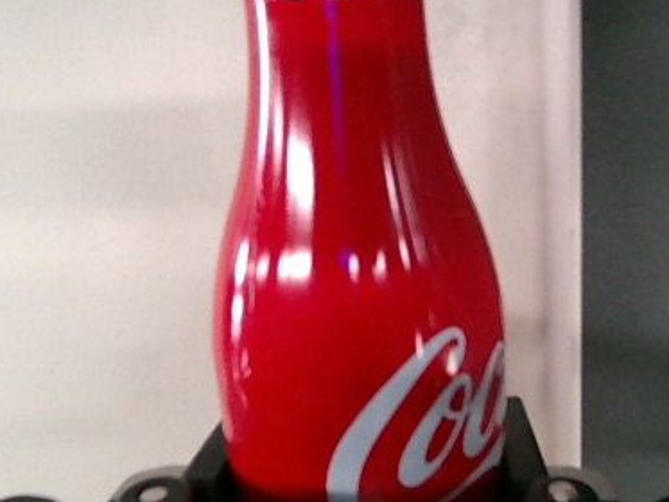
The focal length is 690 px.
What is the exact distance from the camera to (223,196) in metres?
0.215

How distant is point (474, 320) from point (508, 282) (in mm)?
88

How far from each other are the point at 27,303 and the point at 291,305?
170mm

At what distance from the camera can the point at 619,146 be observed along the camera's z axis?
0.572ft

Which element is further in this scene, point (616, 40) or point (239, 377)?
point (616, 40)

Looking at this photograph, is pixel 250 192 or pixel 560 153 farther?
pixel 560 153

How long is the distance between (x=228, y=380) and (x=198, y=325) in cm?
11.6

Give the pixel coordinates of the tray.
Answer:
(29, 121)

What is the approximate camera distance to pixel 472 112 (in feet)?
0.603

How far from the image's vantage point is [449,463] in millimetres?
117

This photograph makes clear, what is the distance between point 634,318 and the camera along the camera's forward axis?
0.610 ft

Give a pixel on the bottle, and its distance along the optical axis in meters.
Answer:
(352, 282), 0.104 meters

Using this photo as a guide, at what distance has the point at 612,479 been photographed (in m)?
0.201

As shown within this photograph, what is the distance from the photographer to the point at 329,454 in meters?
0.114

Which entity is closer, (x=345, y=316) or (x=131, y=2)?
(x=345, y=316)

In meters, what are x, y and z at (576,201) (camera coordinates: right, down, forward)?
(0.066, -0.013, 0.182)

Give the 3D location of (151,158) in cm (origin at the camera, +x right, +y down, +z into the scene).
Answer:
(-5.6, -2.9, 21.8)

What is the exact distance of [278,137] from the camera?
104 mm
